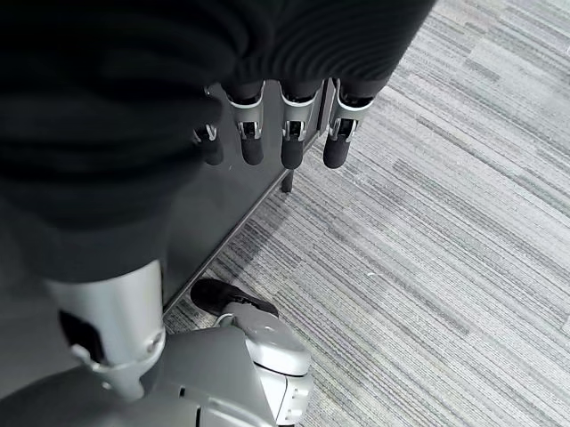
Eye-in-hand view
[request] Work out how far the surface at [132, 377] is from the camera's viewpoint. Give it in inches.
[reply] 3.4 inches.
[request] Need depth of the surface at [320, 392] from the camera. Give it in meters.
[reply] 0.526 meters.
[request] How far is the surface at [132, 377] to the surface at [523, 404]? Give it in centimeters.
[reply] 69.6 centimeters.
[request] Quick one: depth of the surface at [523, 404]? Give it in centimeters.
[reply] 49.5 centimeters.
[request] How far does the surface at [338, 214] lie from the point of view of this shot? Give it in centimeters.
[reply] 59.7 centimeters.
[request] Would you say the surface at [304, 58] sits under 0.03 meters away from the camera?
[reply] No.
